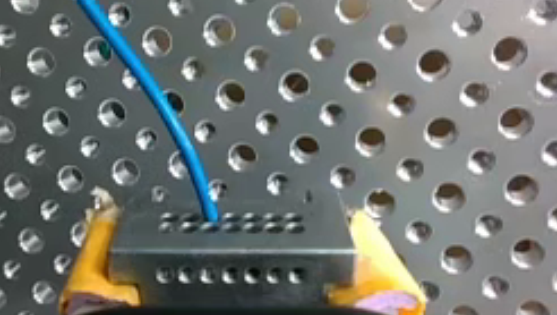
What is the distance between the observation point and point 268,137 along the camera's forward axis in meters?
0.212

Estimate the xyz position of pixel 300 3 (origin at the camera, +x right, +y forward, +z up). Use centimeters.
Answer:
(0.6, 20.0, 4.5)

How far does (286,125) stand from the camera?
0.691 feet

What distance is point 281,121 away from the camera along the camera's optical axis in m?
0.211

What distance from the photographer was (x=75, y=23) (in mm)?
210

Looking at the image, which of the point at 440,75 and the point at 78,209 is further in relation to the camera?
the point at 78,209

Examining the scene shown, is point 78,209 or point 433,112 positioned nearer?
point 433,112

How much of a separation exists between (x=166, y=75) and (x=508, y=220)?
11.2 centimetres

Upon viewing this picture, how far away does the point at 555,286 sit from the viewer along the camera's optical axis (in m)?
0.215

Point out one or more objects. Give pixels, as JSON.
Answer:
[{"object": "blue cable", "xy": [112, 41]}]

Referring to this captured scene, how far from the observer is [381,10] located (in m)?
0.198

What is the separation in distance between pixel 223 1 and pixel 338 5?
0.034m

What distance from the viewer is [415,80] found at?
20.2cm

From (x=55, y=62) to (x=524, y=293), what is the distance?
16.3 cm

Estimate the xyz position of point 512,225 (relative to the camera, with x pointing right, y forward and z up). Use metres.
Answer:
(0.069, 0.211, -0.020)

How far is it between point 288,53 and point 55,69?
0.076 metres

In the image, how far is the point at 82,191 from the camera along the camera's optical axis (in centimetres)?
22.6
